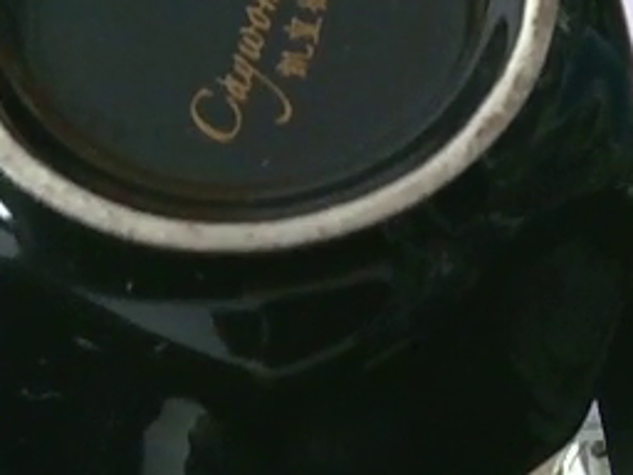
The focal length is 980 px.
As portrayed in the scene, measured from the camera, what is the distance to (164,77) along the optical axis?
90 millimetres

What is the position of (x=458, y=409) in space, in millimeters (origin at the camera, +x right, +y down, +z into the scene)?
(14, 17, 97)

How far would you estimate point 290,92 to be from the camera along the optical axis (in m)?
0.089

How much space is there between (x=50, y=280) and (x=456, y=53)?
0.041 meters

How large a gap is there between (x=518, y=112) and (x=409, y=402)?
0.029 metres

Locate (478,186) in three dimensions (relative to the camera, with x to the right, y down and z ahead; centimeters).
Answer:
(1.4, -0.4, 8.5)

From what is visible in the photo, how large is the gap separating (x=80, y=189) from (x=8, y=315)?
1.4 cm

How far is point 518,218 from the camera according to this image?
0.289 ft

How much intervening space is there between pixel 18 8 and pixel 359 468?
2.17 inches

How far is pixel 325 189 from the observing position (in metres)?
0.085

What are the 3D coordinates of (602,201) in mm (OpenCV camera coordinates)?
(28, -3, 93)

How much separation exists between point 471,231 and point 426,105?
12mm

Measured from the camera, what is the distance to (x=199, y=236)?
8.2 cm

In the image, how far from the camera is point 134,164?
8.7cm

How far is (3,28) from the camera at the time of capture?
0.091m

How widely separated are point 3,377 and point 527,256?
5.1 centimetres

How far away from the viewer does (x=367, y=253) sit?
8.3 cm

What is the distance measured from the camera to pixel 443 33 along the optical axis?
0.089 metres
